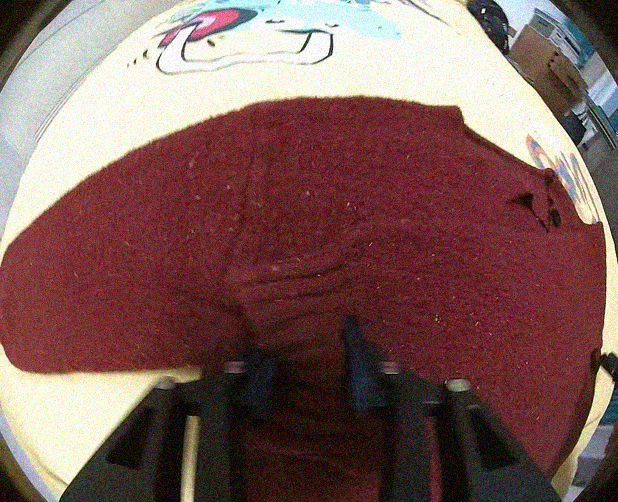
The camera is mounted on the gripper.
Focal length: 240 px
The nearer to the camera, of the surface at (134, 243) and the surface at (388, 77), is the surface at (134, 243).
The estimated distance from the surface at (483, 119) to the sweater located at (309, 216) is 0.244 m.
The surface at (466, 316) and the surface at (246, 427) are 0.124 m apart.
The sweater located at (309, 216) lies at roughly 0.109 m from the camera.
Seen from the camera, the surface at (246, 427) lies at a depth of 0.086 m.
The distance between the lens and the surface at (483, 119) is 0.175 m.
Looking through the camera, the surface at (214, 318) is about 0.098 m away.
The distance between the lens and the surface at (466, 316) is 0.107 m.
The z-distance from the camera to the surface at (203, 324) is 0.097 m.
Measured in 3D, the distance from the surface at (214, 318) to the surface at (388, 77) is 0.252 m.
